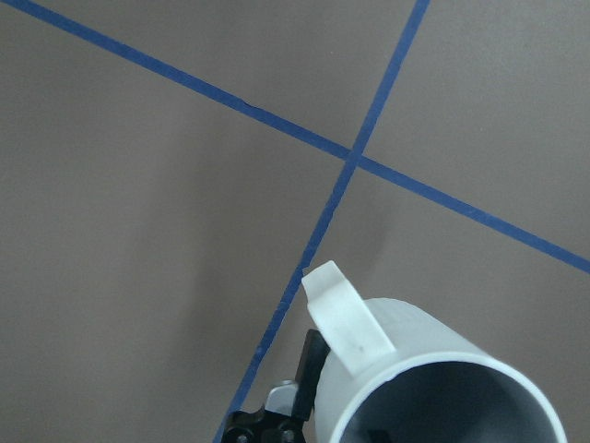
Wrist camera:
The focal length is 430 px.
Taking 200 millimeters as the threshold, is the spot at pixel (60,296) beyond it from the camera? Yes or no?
yes

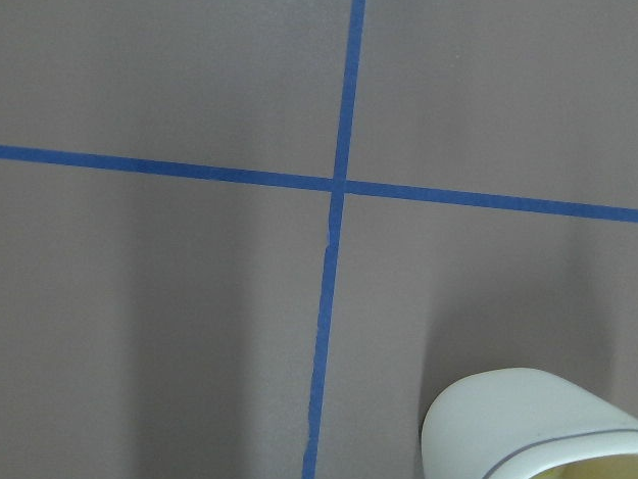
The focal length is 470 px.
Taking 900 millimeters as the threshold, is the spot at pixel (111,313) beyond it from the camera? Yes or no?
no

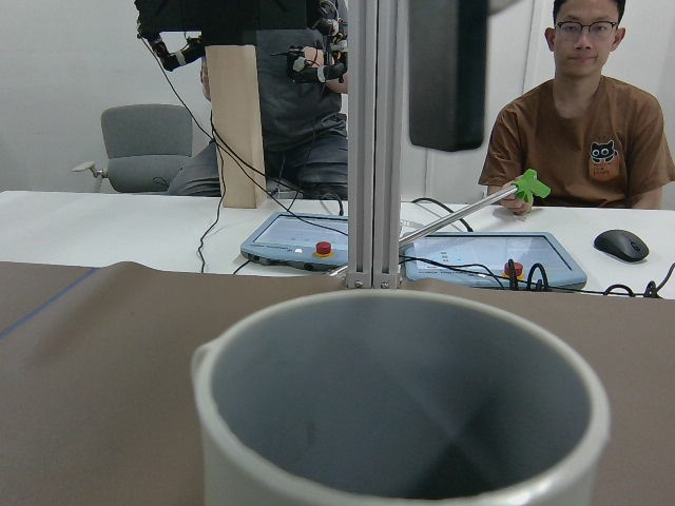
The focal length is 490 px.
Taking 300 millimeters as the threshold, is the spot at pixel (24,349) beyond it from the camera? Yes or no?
yes

